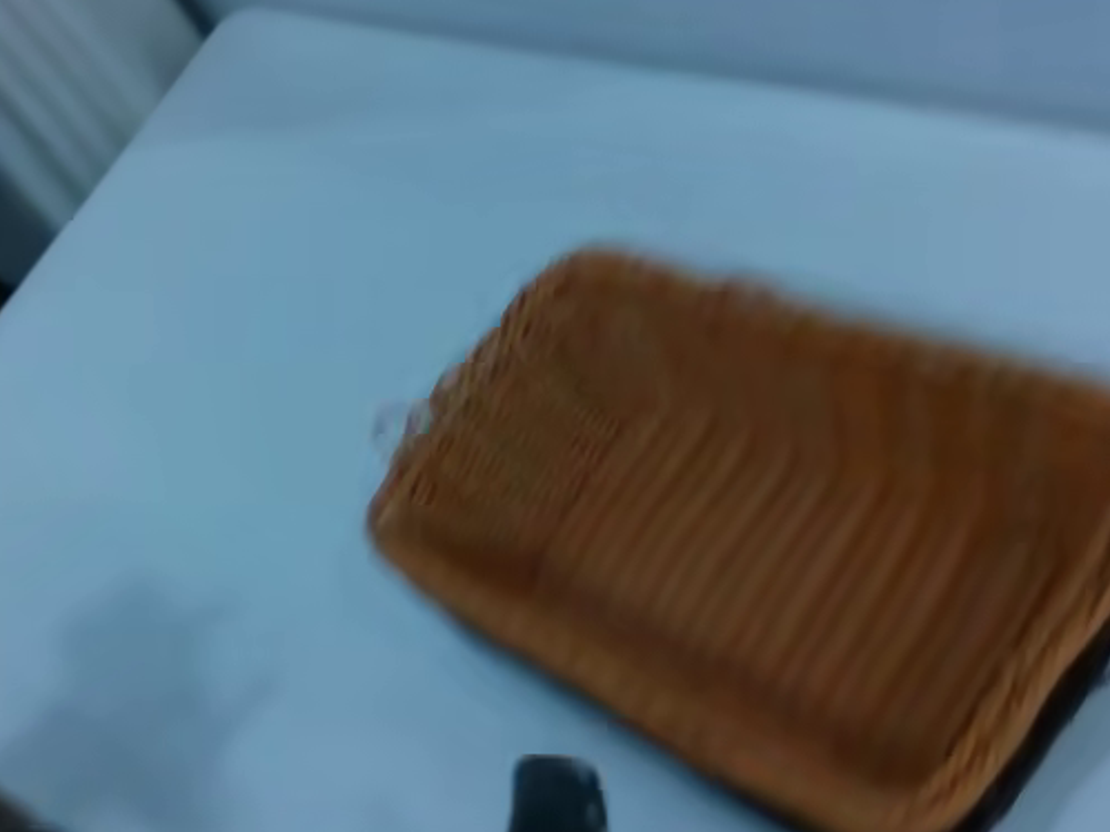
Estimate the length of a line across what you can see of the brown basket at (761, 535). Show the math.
Physical span ~ 31.5 cm
Edges: (490, 331), (1084, 682)
Span in the image = sqrt((1084 - 490)**2 + (682 - 331)**2) = 690 px
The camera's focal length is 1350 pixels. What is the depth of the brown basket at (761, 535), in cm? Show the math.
Depth = focal length * physical span / span in the image = 1350 * 31.5 / 690 = 61.6 cm
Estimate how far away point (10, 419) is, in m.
0.955
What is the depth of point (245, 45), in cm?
108.1
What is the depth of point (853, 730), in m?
0.607
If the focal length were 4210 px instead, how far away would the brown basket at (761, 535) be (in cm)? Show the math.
Depth = focal length * physical span / span in the image = 4210 * 31.5 / 690 = 192.2 cm
